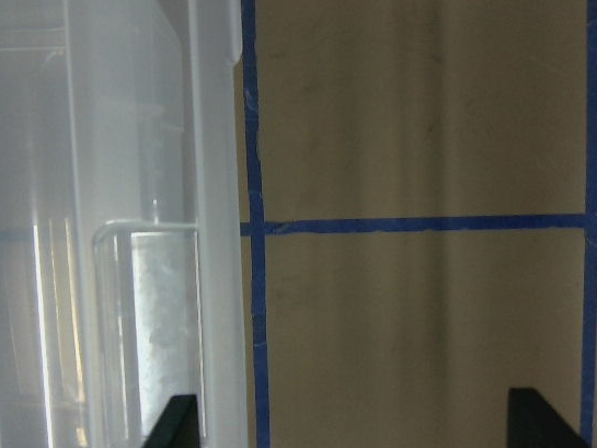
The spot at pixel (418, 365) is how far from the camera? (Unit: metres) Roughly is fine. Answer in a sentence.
Along the camera's viewing axis, the spot at pixel (418, 365) is 0.37 m out.

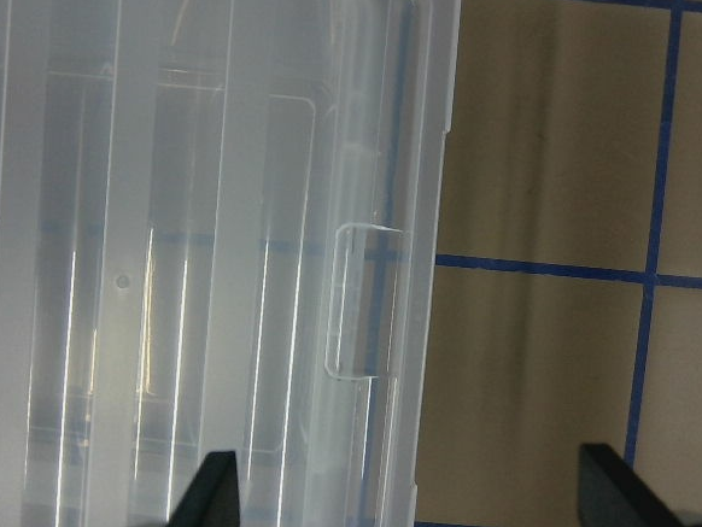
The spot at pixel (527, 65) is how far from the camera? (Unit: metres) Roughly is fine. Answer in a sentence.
Along the camera's viewing axis, the spot at pixel (527, 65) is 0.47 m out.

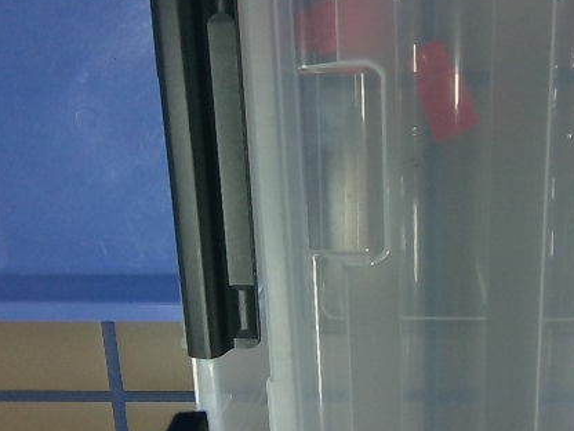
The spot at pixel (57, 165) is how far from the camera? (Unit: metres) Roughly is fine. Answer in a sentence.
Along the camera's viewing axis, the spot at pixel (57, 165) is 0.47 m out.

